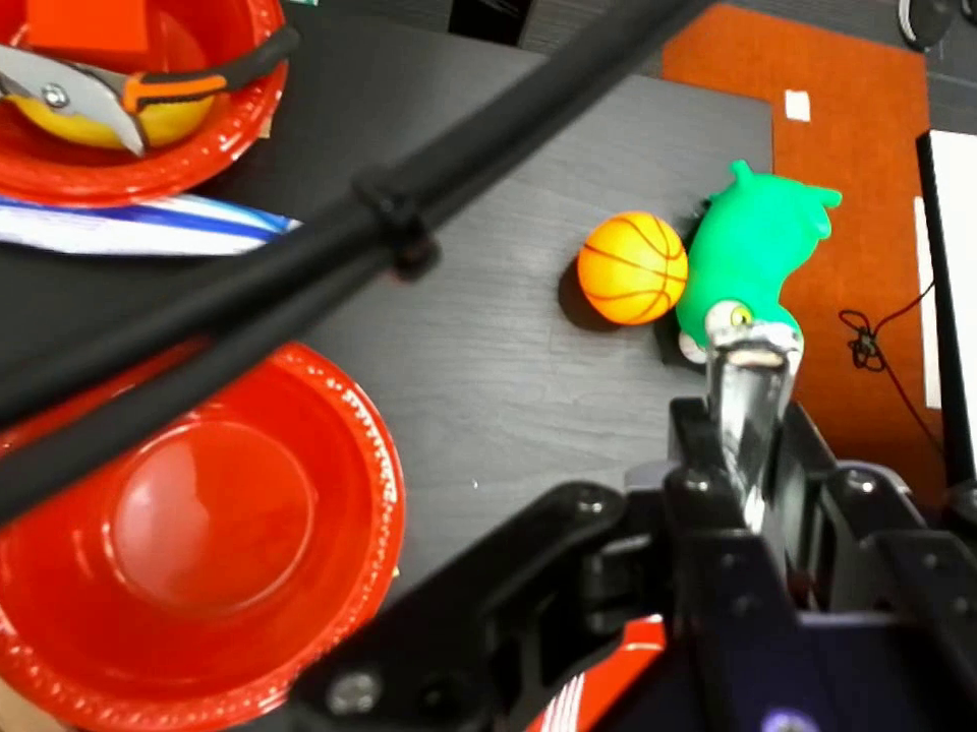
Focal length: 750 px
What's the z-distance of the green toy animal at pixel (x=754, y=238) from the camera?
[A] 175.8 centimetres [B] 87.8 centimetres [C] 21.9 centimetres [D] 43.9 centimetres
[D] 43.9 centimetres
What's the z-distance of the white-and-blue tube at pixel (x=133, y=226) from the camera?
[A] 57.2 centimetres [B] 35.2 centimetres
[B] 35.2 centimetres
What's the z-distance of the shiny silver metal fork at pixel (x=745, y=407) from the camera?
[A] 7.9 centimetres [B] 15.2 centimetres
[B] 15.2 centimetres
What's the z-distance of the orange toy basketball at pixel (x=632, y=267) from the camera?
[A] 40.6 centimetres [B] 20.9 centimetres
[A] 40.6 centimetres
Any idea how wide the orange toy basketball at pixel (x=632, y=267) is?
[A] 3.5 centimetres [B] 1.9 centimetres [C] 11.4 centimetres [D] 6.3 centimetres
[D] 6.3 centimetres
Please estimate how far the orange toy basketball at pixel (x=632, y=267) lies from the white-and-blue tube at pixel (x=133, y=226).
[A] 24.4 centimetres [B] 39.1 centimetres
[A] 24.4 centimetres
